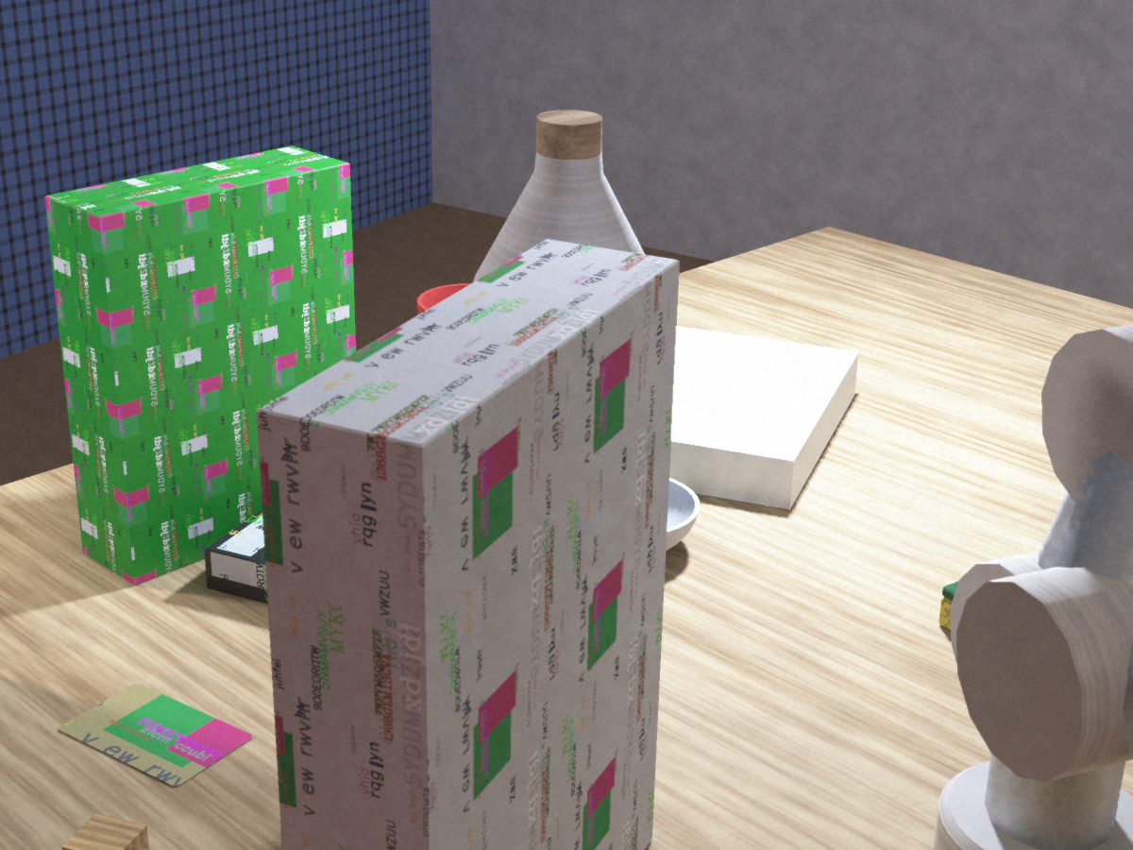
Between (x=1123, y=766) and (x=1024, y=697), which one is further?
(x=1123, y=766)

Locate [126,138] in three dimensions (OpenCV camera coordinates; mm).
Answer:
(-1036, -674, 3961)

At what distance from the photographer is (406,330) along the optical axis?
0.591 m

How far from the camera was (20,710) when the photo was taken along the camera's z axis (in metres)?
0.872

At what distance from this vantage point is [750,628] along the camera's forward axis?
96.3 cm

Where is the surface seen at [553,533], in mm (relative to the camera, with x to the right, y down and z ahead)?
(-5, 39, 605)

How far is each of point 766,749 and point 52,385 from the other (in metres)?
3.069

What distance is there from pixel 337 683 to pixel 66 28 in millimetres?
3489

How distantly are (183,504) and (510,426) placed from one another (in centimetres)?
49.7

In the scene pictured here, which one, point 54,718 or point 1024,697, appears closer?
point 1024,697

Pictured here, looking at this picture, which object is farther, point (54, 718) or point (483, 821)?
point (54, 718)

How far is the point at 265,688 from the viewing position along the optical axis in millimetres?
896

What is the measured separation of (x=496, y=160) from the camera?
485.2 cm

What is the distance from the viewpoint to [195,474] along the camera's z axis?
1.003m

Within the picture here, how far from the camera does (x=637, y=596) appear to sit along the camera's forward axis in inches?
27.59

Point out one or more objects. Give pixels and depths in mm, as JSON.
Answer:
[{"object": "card", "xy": [156, 734], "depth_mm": 853}]

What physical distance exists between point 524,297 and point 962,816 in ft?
1.037

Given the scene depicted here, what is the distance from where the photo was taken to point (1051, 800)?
2.347ft
